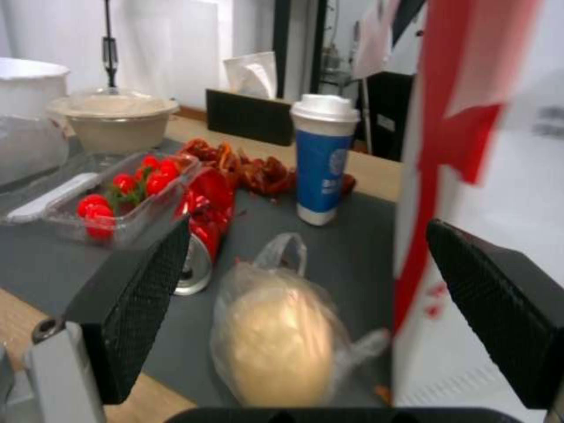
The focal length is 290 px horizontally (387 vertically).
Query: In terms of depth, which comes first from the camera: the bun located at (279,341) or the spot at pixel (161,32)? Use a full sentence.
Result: The nearer to the camera, of the bun located at (279,341) and the spot at pixel (161,32), is the bun located at (279,341).
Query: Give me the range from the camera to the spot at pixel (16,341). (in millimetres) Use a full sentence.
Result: From where the picture was taken, the spot at pixel (16,341) is about 213 millimetres away.
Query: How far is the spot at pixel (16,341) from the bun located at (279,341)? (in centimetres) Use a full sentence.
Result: The estimated distance from the bun located at (279,341) to the spot at pixel (16,341) is 20.3 centimetres.
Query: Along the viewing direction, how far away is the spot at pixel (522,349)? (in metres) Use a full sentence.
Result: The estimated depth of the spot at pixel (522,349) from the camera is 0.074 metres.
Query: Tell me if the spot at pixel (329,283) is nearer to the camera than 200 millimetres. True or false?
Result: False
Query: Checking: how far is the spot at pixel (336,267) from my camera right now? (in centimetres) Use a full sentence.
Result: The spot at pixel (336,267) lies at roughly 33.4 centimetres from the camera.
